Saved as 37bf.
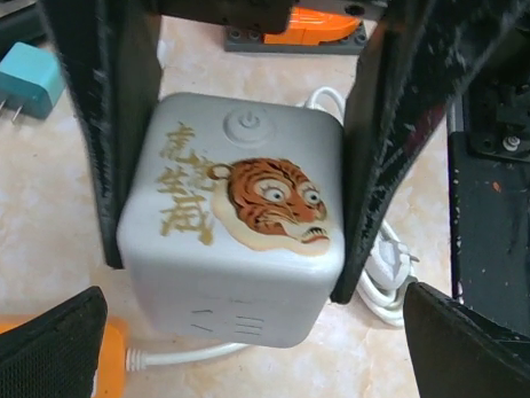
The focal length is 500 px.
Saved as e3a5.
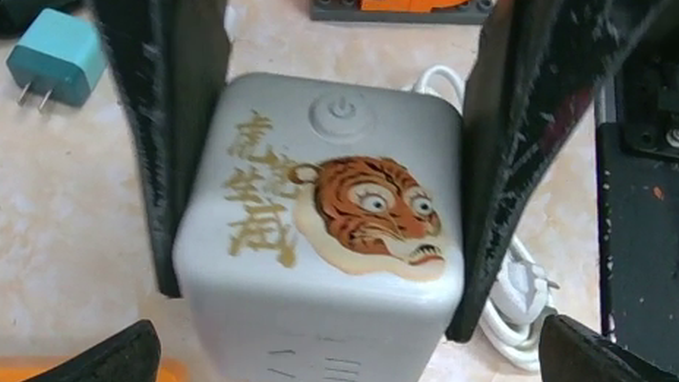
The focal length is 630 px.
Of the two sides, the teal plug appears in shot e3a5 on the left.
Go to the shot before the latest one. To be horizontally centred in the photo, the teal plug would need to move right.
